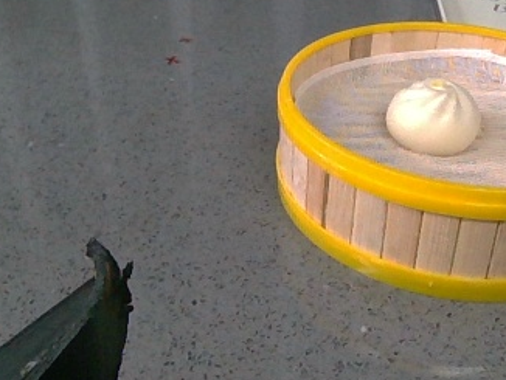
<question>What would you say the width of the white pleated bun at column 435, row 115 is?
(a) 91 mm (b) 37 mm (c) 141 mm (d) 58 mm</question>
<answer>(d)</answer>
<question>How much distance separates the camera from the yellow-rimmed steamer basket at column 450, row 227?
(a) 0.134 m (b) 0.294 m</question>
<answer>(b)</answer>
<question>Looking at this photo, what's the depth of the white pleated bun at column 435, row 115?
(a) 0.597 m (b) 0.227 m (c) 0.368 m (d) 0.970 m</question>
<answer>(c)</answer>
